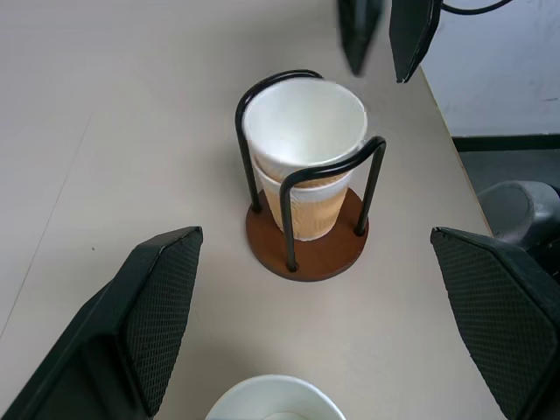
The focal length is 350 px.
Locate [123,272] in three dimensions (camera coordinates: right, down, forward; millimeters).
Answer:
(-32, 12, 69)

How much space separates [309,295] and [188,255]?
0.627 feet

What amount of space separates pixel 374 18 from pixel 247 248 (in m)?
0.195

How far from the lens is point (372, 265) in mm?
280

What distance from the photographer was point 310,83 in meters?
0.222

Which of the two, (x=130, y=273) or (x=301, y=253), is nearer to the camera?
(x=130, y=273)

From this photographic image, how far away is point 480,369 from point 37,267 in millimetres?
339

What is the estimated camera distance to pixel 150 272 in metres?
0.069

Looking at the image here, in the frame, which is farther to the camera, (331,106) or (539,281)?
(331,106)

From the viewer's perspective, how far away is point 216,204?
0.316 metres

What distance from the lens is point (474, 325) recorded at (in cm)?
8.1

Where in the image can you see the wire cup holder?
(306,249)

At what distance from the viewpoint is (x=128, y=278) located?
0.067m

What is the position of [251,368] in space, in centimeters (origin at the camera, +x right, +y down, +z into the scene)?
(-2.1, 11.1, 24.3)

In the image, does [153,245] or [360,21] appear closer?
[153,245]

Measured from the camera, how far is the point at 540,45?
891 millimetres

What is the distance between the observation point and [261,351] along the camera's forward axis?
24.9cm

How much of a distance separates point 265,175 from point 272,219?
8.4cm
